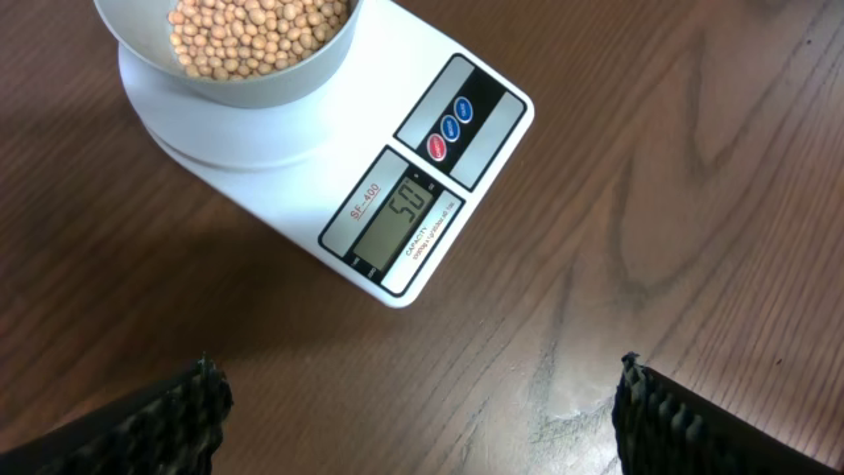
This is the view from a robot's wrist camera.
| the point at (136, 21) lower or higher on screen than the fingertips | higher |
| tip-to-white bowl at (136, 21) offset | 128 mm to the left, 76 mm up and 141 mm forward |
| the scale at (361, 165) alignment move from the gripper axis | 35 mm to the left and 4 mm up |
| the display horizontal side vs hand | left |
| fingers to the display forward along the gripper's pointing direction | 149 mm |
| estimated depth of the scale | 236 mm |
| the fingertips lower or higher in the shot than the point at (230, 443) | higher |
